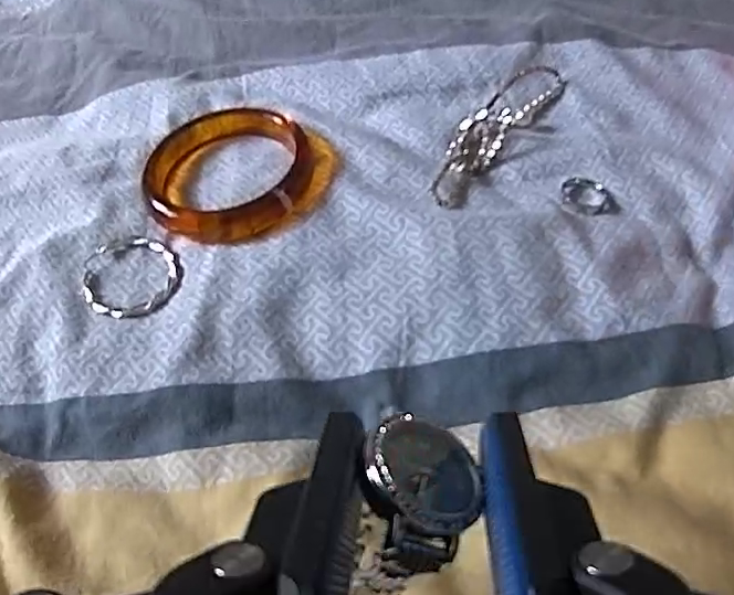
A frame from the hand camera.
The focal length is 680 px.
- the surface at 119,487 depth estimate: 8 inches
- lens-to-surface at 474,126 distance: 12 inches
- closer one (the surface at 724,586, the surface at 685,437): The surface at 724,586
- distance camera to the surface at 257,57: 14 inches
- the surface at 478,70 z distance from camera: 13 inches
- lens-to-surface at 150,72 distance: 14 inches
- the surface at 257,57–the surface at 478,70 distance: 5 inches
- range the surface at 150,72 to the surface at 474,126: 7 inches
